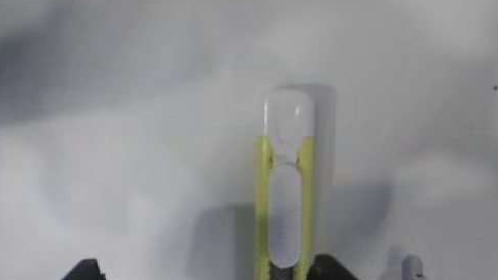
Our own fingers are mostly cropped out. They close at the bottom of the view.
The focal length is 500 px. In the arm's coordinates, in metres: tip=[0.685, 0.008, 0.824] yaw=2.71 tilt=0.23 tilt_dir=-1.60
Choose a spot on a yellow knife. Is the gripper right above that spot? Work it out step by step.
Yellow knife: pixel (286, 247)
Spot straight below the gripper: (207, 229)
Error right in the picture ≈ 0.022 m
Error up in the picture ≈ -0.001 m
Picture right, in the arm's axes = (cos(yaw), sin(yaw)) = (cos(2.71), sin(2.71)) = (-0.908, 0.418)
Picture up, in the arm's axes = (-sin(yaw), cos(yaw)) = (-0.418, -0.908)
Move = error right · picture right + error up · picture up = 0.022 · (-0.908, 0.418) + (-0.001) · (-0.418, -0.908) = (-0.020, 0.010) m
New position = tip + move = (0.685, 0.008) + (-0.020, 0.010) = (0.665, 0.018) m
Length of the move = √((-0.020)² + 0.010²) = 0.022 m
Lined up (within 0.02 m)? 0.022 ≥ 0.02, so no
